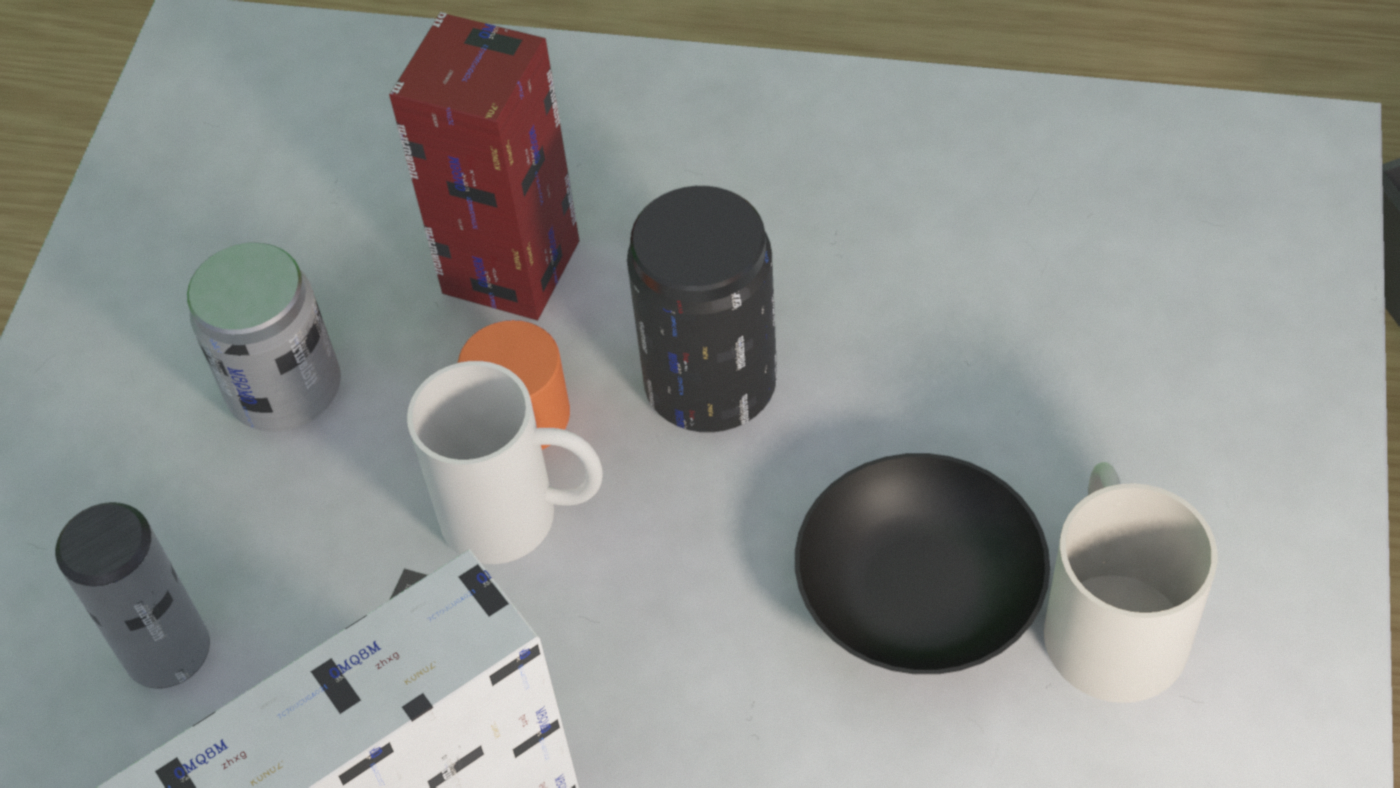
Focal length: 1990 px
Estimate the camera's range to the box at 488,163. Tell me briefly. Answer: Roughly 120 cm from the viewpoint.
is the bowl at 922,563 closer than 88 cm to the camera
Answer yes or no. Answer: No
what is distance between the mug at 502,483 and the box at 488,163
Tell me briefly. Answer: Estimated: 20 cm.
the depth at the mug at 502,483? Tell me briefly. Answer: Roughly 116 cm from the viewpoint.
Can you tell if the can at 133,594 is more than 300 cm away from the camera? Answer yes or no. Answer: No
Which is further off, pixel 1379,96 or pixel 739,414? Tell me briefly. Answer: Pixel 1379,96 sits farther back.
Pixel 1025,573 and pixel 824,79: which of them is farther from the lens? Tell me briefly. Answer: I'd go with pixel 824,79.
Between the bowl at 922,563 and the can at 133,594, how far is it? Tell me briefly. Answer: Around 46 cm, point to point.
